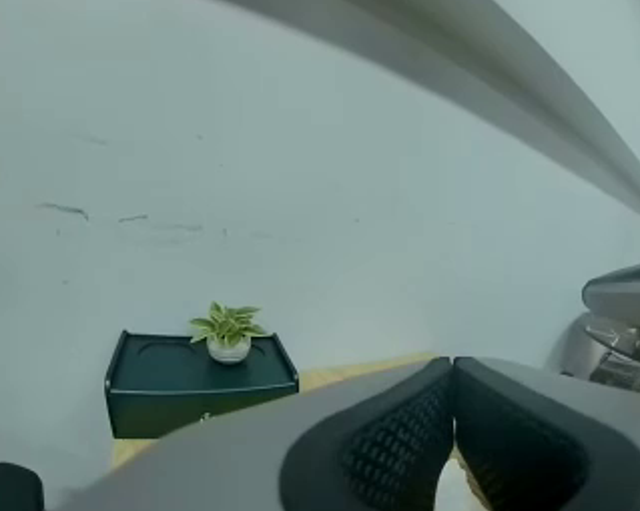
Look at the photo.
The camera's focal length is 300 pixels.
**What depth does the camera see the surface at [630, 67] at?
[a] 37.1 inches [b] 25.8 inches**
b

**In terms of distance to the camera, which is greater: the surface at [265, 21] or the surface at [548, 455]?
[a] the surface at [265, 21] [b] the surface at [548, 455]**
a

**Next, the distance between the surface at [548, 455] and the surface at [582, 129].
[a] 27.0 inches [b] 86.7 inches [c] 48.4 inches [d] 155.3 inches**
c

**What's the as-the-crow-flies distance from the surface at [630, 67] to the surface at [422, 299]?
[a] 53.3 inches [b] 104.1 inches [c] 203.3 inches**
a

**depth of the surface at [422, 299]
[a] 26.0 inches [b] 16.5 inches**
a

**How far back from the lens is the surface at [582, 129]?
[a] 29.6 inches [b] 15.9 inches**
a

